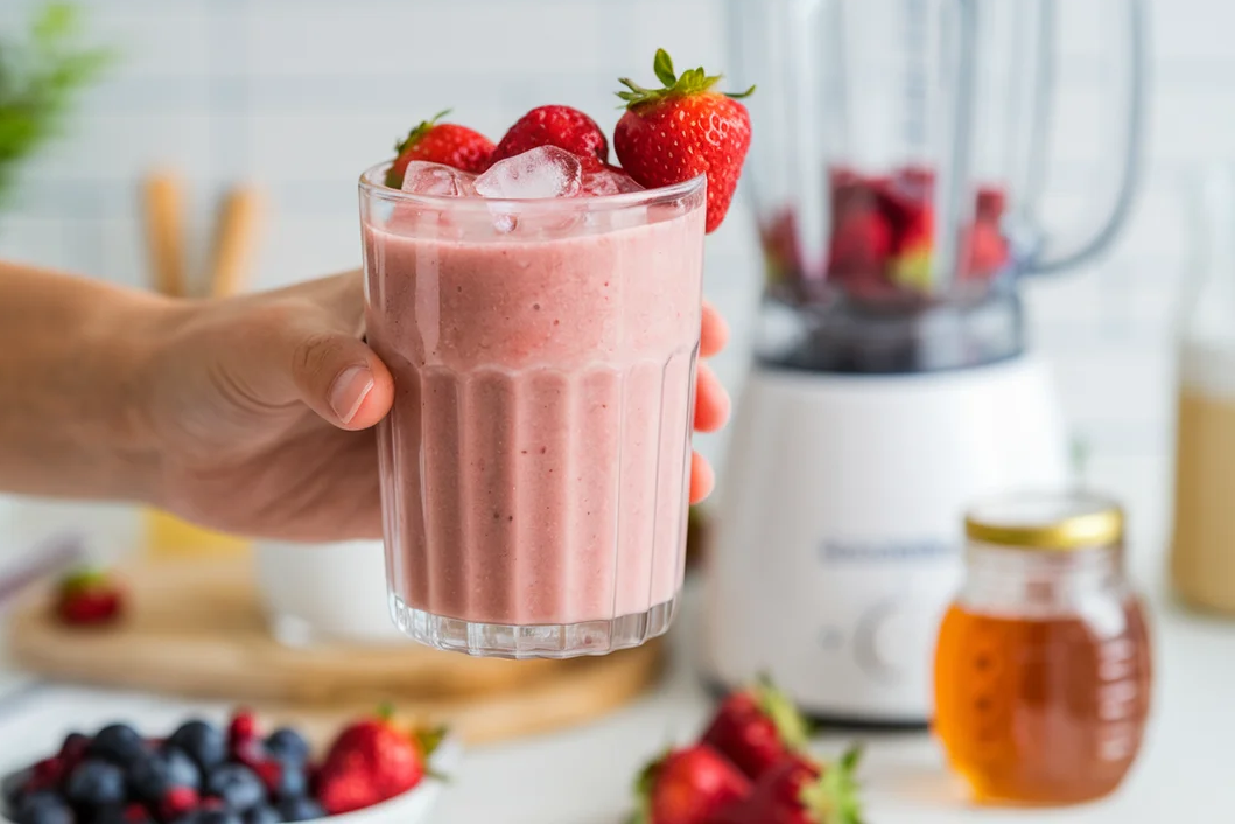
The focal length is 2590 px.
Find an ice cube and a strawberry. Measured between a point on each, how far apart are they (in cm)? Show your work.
Ice cube: pixel (531, 175), depth ≈ 68.0 cm
Strawberry: pixel (683, 134), depth ≈ 68.0 cm
Difference in the image plane ≈ 4.1 cm
Depth difference = 68.0 - 68.0 = 0.0 cm
Total distance = sqrt(difference in the image plane^2 + depth difference^2) = sqrt(4.1^2 + 0.0^2) = 4.1 cm
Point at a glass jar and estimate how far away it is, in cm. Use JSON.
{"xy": [1044, 654], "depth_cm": 90.5}
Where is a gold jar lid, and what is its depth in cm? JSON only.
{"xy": [1046, 522], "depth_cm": 91.3}
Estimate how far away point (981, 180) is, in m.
1.033
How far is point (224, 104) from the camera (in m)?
1.346
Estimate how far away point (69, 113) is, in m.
1.353
